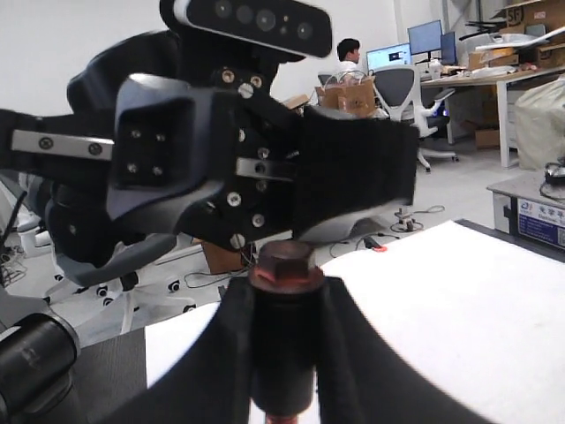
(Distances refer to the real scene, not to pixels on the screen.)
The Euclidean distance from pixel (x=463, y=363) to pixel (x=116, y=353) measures 18.4 inches.
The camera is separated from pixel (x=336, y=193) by 6.2 inches.
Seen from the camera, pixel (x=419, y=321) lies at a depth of 22.1 inches.
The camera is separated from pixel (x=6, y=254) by 136.6 inches.
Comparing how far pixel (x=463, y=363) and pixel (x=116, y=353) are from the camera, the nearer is pixel (x=463, y=363).
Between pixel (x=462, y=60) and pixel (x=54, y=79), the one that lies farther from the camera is pixel (x=462, y=60).
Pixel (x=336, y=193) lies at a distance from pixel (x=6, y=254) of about 158.7 inches.
